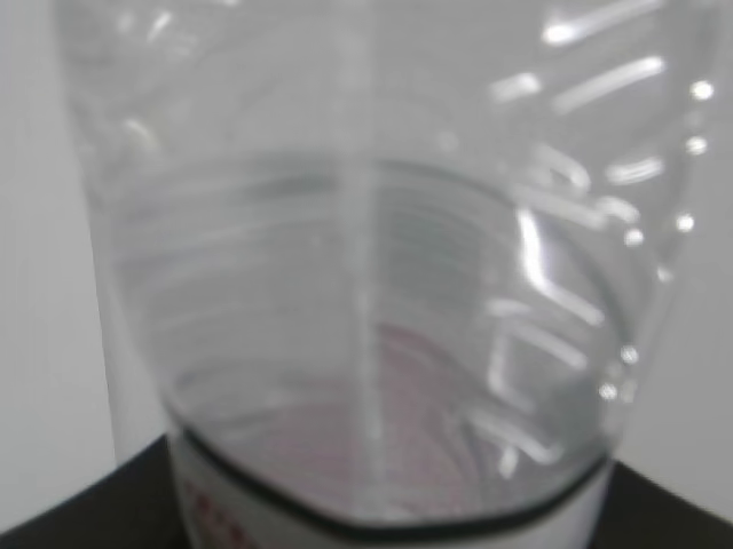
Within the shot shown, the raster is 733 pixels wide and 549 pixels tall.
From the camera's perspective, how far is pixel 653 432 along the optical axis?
37.9 centimetres

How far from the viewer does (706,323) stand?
378 mm

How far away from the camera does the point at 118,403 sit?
0.513 m

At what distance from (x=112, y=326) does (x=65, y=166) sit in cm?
14.9

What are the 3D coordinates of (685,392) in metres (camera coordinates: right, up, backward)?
(0.210, -0.092, -0.375)

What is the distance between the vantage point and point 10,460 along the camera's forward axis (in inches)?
13.81

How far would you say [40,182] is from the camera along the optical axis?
0.395m

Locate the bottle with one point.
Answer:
(367, 287)

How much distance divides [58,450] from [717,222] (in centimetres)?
48.9

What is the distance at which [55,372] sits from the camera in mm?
405

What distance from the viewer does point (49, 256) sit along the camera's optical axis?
404 millimetres

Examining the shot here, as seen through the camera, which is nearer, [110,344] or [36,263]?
[36,263]

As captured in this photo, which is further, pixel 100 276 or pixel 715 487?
pixel 100 276

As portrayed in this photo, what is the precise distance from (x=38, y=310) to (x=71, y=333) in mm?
47

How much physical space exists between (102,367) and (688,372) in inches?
17.63

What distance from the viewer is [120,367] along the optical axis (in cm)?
50.7

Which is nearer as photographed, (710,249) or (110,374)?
(710,249)

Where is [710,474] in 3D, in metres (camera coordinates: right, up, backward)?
(0.217, -0.140, -0.359)
